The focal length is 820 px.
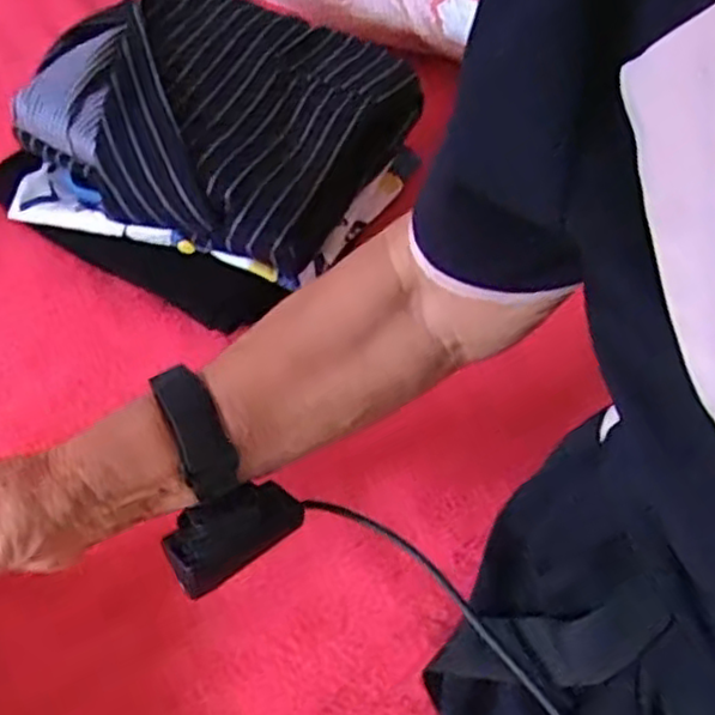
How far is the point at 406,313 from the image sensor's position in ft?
1.34

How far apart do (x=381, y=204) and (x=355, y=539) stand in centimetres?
29.5

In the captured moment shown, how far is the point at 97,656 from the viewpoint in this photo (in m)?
0.47

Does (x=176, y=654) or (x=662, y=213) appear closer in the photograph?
(x=662, y=213)

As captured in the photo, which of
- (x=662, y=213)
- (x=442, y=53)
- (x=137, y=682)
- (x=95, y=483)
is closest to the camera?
(x=662, y=213)

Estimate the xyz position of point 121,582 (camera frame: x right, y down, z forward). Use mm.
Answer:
(-140, 133, 483)

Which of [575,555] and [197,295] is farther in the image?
[197,295]

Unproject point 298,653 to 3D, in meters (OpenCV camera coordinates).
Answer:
(-0.035, 0.175, 0.484)

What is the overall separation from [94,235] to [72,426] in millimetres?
155

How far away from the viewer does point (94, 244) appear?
0.65 m

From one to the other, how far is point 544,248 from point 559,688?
21.4cm

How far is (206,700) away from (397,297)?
25.5cm

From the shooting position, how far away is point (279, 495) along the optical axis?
0.43m

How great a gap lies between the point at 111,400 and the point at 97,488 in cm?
23.3

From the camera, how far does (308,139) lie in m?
0.59

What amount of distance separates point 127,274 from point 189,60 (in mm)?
173

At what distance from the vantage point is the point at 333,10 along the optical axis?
2.579ft

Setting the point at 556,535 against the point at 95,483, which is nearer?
the point at 95,483

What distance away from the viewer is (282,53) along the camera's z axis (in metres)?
0.65

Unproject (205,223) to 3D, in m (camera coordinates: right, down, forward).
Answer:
(-0.106, -0.094, 0.571)

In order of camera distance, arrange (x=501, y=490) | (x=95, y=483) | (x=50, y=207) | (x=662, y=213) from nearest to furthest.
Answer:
(x=662, y=213) → (x=95, y=483) → (x=501, y=490) → (x=50, y=207)

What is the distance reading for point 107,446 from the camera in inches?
14.98

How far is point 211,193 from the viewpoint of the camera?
56.7 cm
